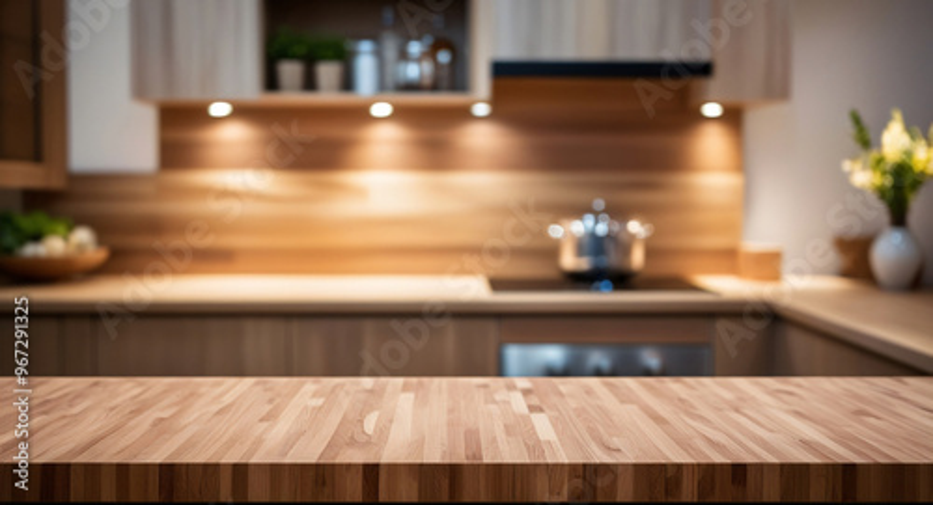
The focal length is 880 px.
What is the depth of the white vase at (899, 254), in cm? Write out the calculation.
Opposite edges: (895, 226), (895, 290)
True span ~ 20.0 cm
Span in the image = 290 - 226 = 64 px
Depth = focal length * true span / span in the image = 880 * 20.0 / 64 = 275.0 cm
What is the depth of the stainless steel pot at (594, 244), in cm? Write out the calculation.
Opposite edges: (547, 231), (653, 231)
True span ~ 33.7 cm
Span in the image = 653 - 547 = 106 px
Depth = focal length * true span / span in the image = 880 * 33.7 / 106 = 279.8 cm
